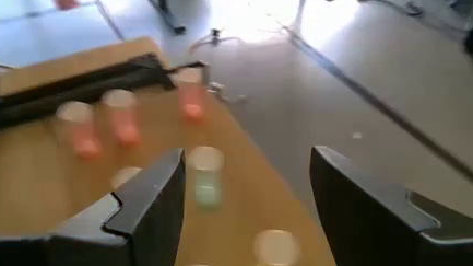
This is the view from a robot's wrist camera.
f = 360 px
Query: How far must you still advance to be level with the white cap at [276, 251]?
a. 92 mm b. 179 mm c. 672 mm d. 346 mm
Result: a. 92 mm
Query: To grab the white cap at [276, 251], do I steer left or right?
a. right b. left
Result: a. right
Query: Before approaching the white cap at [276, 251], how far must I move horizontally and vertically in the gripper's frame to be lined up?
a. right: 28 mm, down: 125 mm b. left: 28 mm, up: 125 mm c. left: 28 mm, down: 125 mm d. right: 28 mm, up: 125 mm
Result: a. right: 28 mm, down: 125 mm
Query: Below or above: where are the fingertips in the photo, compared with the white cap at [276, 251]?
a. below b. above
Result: b. above
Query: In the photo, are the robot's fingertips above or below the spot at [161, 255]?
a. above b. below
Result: a. above
